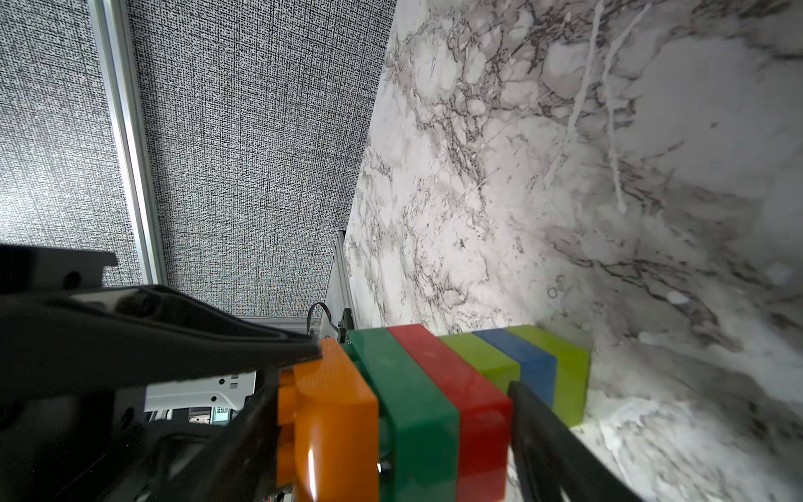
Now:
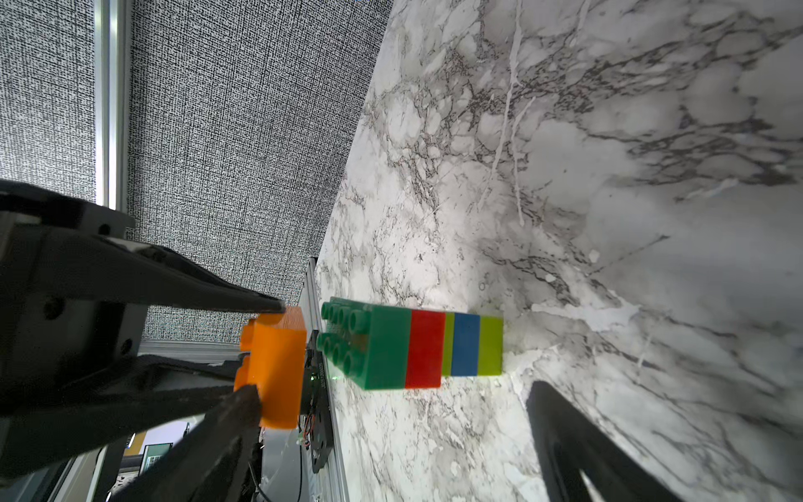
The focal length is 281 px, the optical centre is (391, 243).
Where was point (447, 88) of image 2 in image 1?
[494, 15]
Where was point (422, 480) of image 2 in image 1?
out of view
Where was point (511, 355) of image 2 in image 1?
[601, 396]
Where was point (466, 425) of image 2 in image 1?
hidden
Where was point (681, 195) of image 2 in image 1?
out of view
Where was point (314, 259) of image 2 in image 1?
[342, 232]
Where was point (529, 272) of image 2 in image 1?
[635, 284]
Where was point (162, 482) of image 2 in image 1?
on the gripper
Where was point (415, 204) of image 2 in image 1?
[453, 176]
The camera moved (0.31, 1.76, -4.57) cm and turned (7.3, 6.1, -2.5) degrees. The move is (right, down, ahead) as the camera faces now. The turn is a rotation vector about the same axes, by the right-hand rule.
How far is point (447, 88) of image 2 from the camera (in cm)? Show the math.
Same point in image 1: (494, 15)
Lens distortion: small, but non-square pixels can throw off triangulation
Depth ≈ 27.9 cm
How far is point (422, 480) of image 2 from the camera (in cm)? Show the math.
Same point in image 1: out of view, so can't triangulate
Depth ≈ 21.2 cm
